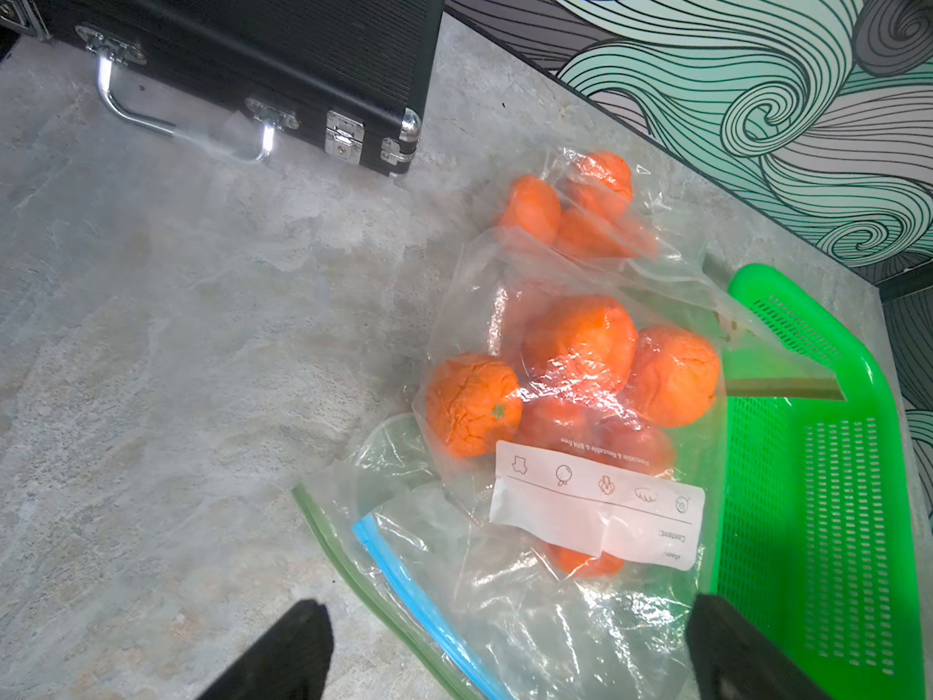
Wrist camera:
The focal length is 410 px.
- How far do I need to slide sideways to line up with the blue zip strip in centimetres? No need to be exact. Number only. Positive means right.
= -5
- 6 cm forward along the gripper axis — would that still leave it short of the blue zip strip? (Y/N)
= Y.
